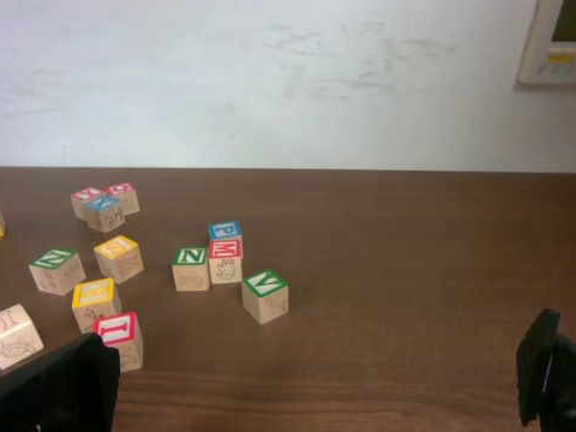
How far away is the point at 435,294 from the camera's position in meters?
0.368

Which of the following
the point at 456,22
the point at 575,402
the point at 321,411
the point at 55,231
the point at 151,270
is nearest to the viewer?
the point at 575,402

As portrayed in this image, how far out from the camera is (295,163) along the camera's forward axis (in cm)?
62.7

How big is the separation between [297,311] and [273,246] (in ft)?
0.351

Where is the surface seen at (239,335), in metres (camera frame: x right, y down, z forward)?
(-0.040, 0.099, 0.323)

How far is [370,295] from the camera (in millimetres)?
366

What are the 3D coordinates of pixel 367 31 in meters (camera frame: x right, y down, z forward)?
(0.110, -0.253, 0.530)

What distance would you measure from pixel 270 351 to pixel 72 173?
472 mm

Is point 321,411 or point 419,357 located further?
point 419,357

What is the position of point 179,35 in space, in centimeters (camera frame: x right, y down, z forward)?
(-14.9, -24.8, 53.5)

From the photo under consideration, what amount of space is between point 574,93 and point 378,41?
311mm

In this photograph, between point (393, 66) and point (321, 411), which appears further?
point (393, 66)

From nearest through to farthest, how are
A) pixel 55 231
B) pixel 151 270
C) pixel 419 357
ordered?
pixel 419 357
pixel 151 270
pixel 55 231

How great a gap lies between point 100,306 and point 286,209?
26.1 cm

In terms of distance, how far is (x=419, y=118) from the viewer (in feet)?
1.927

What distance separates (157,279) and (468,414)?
0.951 feet

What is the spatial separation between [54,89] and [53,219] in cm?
21.4

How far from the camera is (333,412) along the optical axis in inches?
10.34

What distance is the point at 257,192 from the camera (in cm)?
55.5

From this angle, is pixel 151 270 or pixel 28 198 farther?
pixel 28 198

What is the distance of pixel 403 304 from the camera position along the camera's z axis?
1.168ft

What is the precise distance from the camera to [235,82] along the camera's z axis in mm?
564

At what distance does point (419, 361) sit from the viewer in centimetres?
29.9
